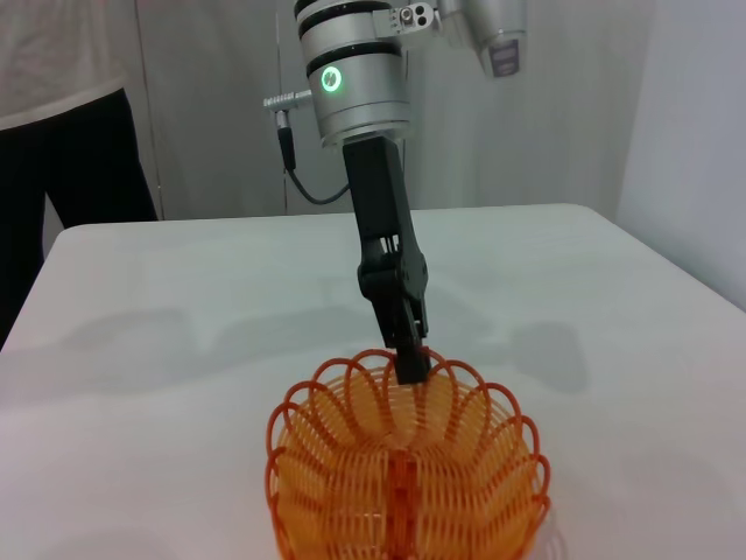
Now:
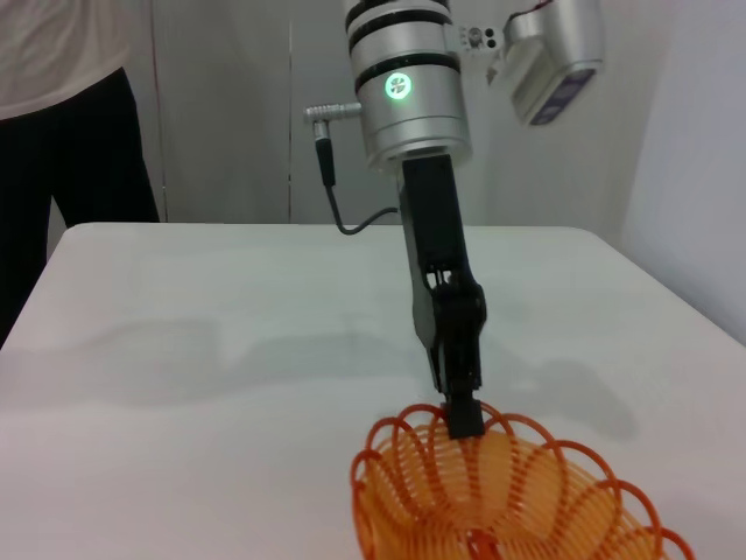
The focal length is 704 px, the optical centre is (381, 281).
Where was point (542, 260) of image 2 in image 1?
[539, 237]
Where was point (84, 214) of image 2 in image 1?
[84, 216]
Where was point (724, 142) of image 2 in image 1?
[716, 107]
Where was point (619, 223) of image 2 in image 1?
[615, 196]
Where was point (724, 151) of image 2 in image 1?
[716, 116]
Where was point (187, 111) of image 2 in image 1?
[177, 108]
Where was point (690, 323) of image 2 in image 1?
[690, 292]
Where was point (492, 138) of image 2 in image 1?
[484, 118]
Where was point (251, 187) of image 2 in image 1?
[246, 181]
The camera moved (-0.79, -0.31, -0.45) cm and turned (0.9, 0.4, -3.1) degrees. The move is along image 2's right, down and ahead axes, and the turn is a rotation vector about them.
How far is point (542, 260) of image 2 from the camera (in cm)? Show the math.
Same point in image 1: (539, 237)
Lens distortion: small
Corrected for the turn = (539, 237) rotated by (-0.9, -0.4, 3.1) degrees = (536, 257)
Disparity in x = 536 − 542 = -6 px, too small to triangulate
Estimated depth ≈ 77.4 cm
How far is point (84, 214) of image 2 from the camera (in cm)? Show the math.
Same point in image 1: (84, 216)
Lens distortion: small
Corrected for the turn = (84, 216) rotated by (-0.9, -0.4, 3.1) degrees = (82, 211)
Disparity in y = 211 − 214 = -3 px, too small to triangulate
Estimated depth ≈ 115.8 cm
